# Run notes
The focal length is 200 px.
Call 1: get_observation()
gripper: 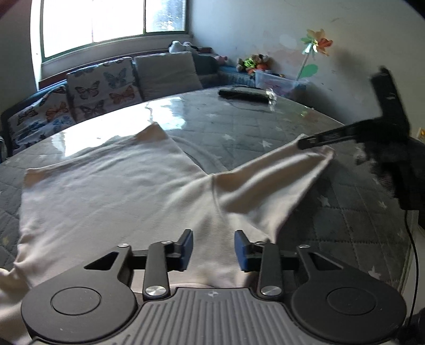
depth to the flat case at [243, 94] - 56.7 centimetres.
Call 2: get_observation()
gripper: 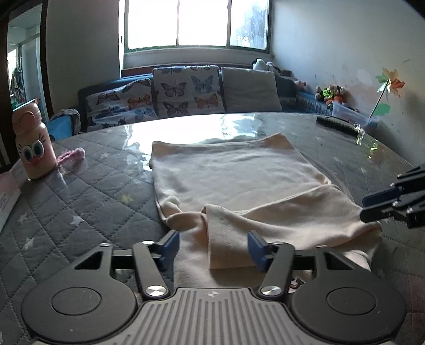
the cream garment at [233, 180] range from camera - 30.1 centimetres.
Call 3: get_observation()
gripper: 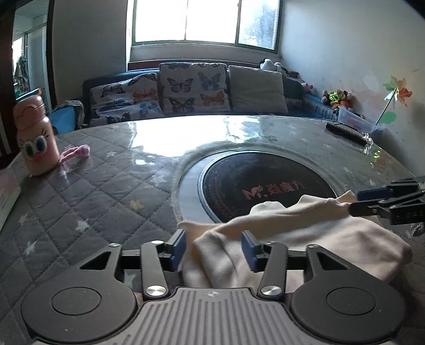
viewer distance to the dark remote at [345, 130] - 56.5 centimetres.
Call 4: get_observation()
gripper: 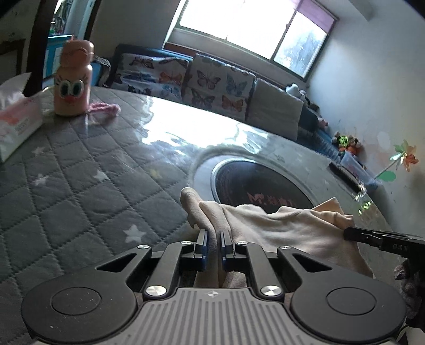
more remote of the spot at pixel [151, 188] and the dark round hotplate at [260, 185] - The dark round hotplate at [260, 185].
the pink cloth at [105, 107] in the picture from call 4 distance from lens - 33.0 centimetres.
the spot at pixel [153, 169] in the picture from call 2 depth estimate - 29.8 centimetres.
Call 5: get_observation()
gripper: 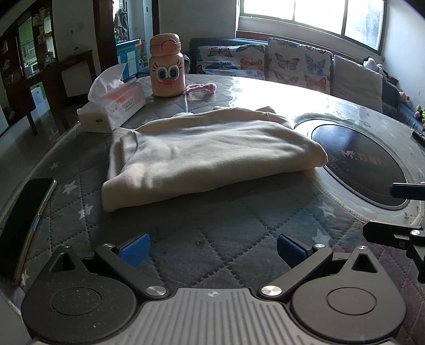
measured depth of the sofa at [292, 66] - 140.8 centimetres.
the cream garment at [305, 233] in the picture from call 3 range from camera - 20.7 centimetres.
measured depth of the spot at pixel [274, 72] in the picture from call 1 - 163.6 centimetres.
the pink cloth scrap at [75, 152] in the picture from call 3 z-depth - 30.8 centimetres.
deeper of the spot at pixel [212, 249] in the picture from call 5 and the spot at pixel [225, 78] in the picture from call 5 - The spot at pixel [225, 78] in the picture from call 5.
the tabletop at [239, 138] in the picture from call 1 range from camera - 36.4 centimetres.
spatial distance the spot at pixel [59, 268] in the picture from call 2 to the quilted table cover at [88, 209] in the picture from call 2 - 9.7 centimetres.
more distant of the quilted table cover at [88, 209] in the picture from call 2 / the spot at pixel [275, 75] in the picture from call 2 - The spot at pixel [275, 75] in the picture from call 2.
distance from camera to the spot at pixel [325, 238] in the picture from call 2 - 18.2 centimetres.
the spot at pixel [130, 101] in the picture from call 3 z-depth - 140.5 centimetres.
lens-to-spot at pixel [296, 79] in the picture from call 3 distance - 201.3 centimetres.
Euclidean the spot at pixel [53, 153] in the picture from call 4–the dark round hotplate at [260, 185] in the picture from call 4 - 36.1 centimetres.
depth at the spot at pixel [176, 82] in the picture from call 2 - 154.6 centimetres.
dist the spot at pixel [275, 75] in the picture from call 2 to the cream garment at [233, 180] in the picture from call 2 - 211.1 centimetres.
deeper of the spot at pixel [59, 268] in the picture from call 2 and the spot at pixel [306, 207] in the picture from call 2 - The spot at pixel [306, 207] in the picture from call 2.
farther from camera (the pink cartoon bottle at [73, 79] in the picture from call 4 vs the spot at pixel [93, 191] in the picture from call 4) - The pink cartoon bottle at [73, 79] in the picture from call 4.
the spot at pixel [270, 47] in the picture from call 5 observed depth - 138.9 centimetres.
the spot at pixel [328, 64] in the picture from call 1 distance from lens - 115.0 centimetres.
